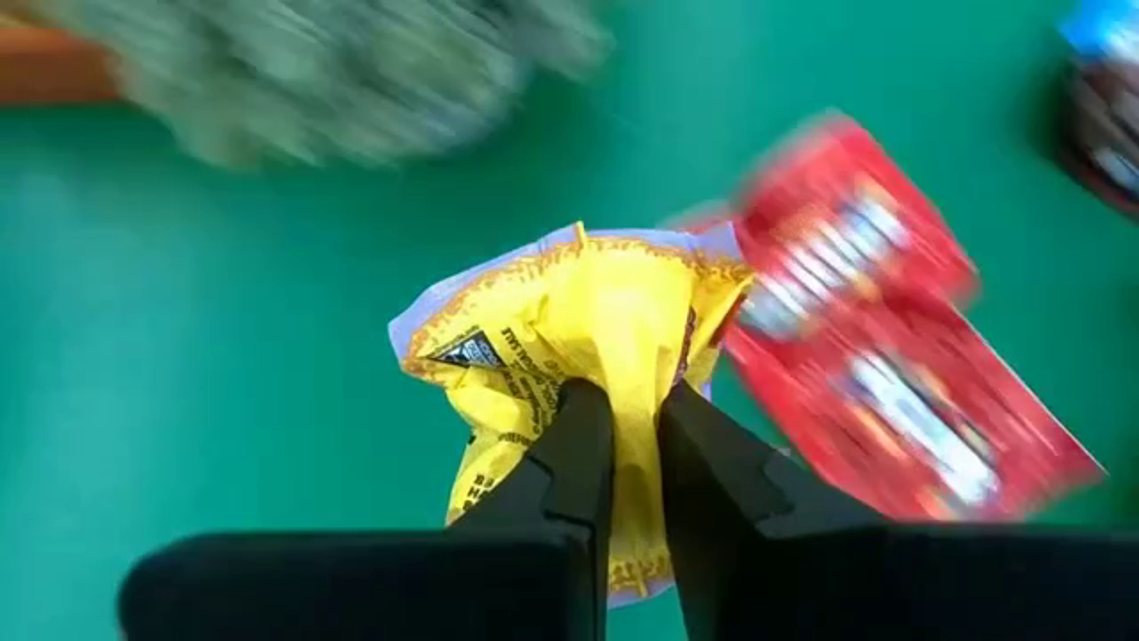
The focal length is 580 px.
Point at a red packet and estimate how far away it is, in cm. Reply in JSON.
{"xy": [896, 399], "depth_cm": 18.6}
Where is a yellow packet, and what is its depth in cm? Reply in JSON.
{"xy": [602, 305], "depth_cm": 10.3}
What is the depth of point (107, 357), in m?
0.223
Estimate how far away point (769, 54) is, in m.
0.215
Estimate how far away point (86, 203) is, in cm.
23.4
